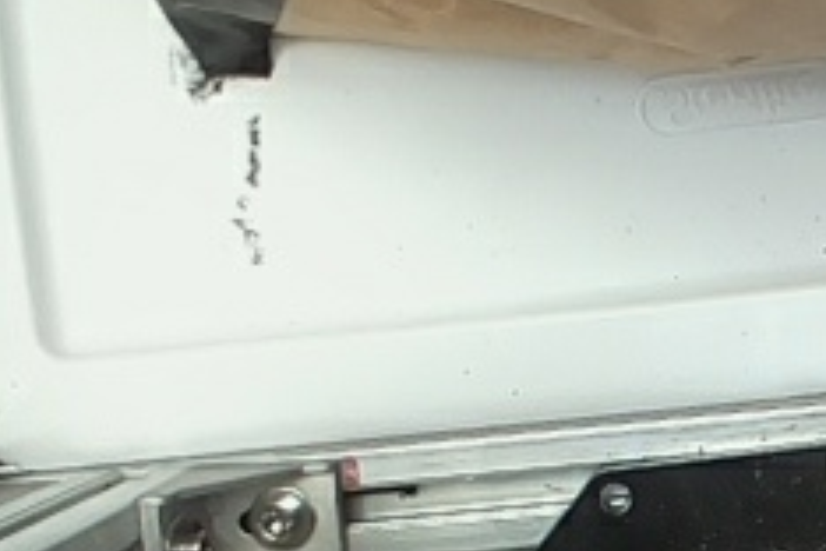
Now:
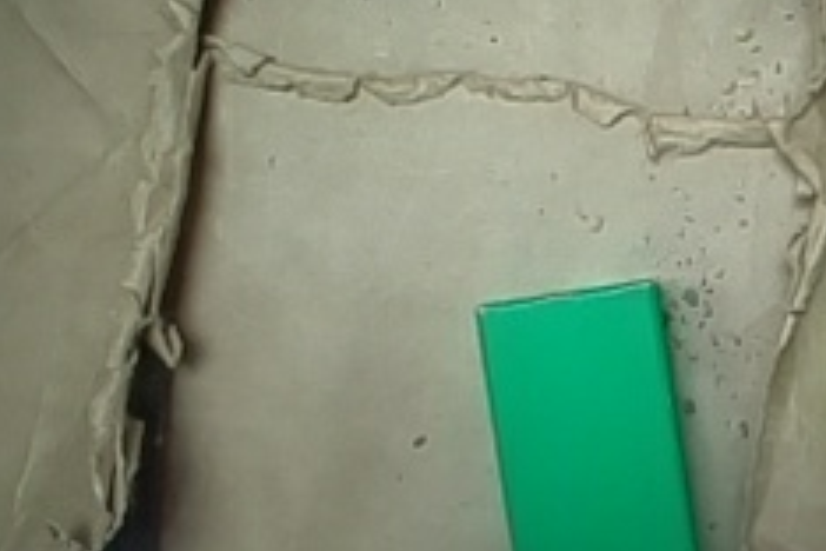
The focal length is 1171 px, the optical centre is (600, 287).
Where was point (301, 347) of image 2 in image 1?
out of view
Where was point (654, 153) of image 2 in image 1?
out of view
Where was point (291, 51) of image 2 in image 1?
out of view
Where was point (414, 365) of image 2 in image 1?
out of view
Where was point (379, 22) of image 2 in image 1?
out of view
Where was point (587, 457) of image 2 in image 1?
out of view
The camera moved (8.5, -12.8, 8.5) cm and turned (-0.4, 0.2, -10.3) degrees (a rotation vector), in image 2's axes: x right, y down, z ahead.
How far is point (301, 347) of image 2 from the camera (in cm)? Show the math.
In image 1: out of view, so can't triangulate
Depth ≈ 20.4 cm
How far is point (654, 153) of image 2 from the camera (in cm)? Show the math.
In image 1: out of view, so can't triangulate
Depth ≈ 20.2 cm
